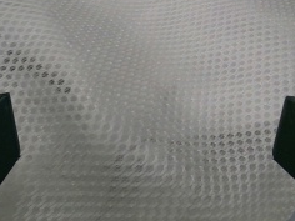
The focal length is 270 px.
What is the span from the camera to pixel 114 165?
0.414 feet

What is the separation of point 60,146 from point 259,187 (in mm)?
94

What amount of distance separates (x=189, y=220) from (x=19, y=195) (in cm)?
7.5

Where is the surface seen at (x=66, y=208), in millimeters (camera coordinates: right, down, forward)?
(-36, 43, 118)

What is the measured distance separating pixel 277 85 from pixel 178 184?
0.07 m

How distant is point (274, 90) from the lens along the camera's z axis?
0.15m

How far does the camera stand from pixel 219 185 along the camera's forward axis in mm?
128

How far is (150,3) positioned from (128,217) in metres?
0.14

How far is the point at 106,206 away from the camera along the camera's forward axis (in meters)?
0.12

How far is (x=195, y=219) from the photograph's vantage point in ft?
0.40

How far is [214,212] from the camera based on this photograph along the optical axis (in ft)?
0.41

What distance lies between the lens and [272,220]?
4.95 inches

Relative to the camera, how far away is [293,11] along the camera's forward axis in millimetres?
170

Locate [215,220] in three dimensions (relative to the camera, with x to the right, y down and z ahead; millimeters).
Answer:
(30, 49, 123)

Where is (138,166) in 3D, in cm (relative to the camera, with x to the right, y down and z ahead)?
(-0.5, 2.6, 12.7)

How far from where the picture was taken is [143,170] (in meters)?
0.13

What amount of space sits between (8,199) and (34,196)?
0.01 metres

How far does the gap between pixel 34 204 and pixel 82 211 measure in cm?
2.1
